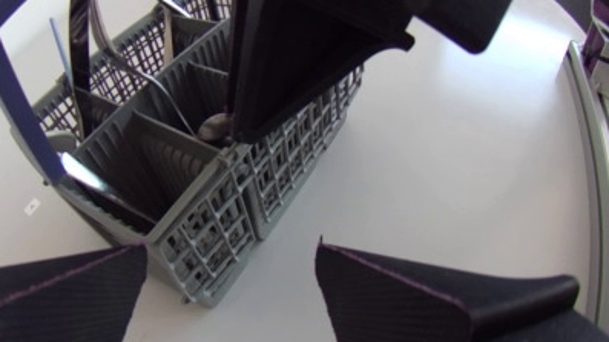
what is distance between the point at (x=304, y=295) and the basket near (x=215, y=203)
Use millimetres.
109 mm
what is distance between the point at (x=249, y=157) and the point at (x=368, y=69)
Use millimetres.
249 mm
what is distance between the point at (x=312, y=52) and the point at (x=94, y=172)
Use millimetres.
130 mm
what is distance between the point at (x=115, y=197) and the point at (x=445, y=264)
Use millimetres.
225 mm
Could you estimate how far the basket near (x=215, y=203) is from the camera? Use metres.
0.155 m
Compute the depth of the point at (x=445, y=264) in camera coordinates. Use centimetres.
23.8 cm
